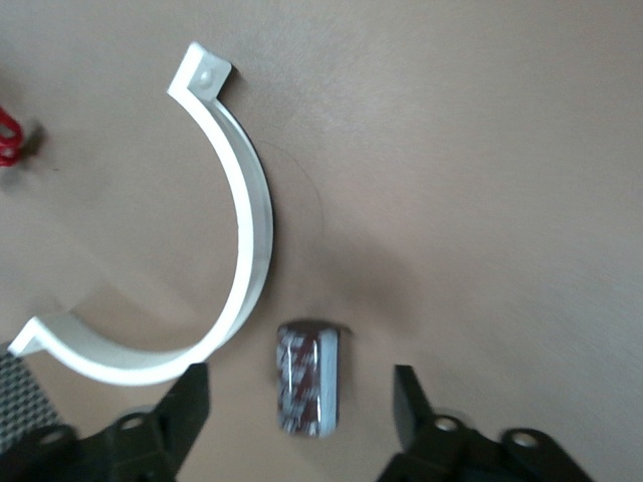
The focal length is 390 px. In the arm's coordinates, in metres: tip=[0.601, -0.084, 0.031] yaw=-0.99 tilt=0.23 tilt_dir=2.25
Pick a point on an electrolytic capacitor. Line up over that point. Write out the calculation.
Electrolytic capacitor: at (306, 343)
Spot straight below the gripper: (305, 383)
Offset right in the picture ≈ 0.001 m
Offset up in the picture ≈ 0.017 m
Picture right, in the arm's axes = (cos(yaw), sin(yaw)) = (cos(-0.99), sin(-0.99)) = (0.549, -0.836)
Picture up, in the arm's axes = (-sin(yaw), cos(yaw)) = (0.836, 0.549)
Move = offset right * picture right + offset up * picture up = 0.001 * (0.549, -0.836) + 0.017 * (0.836, 0.549) = (0.015, 0.008) m
New position = tip + move = (0.601, -0.084) + (0.015, 0.008) = (0.616, -0.076) m
Distance to move = sqrt(0.015^2 + 0.008^2) = 0.017 m
Lined up already (within 0.02 m)? 0.017 < 0.02, so yes
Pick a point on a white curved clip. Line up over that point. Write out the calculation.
White curved clip: at (63, 335)
Spot straight below the gripper: (305, 383)
Offset right in the picture ≈ -0.145 m
Offset up in the picture ≈ 0.008 m
Picture right, in the arm's axes = (cos(yaw), sin(yaw)) = (cos(-0.99), sin(-0.99)) = (0.549, -0.836)
Picture up, in the arm's axes = (-sin(yaw), cos(yaw)) = (0.836, 0.549)
Move = offset right * picture right + offset up * picture up = -0.145 * (0.549, -0.836) + 0.008 * (0.836, 0.549) = (-0.073, 0.126) m
New position = tip + move = (0.601, -0.084) + (-0.073, 0.126) = (0.528, 0.042) m
Distance to move = sqrt((-0.073)^2 + 0.126^2) = 0.146 m
Lined up already (within 0.02 m)? 0.146 >= 0.02, so no
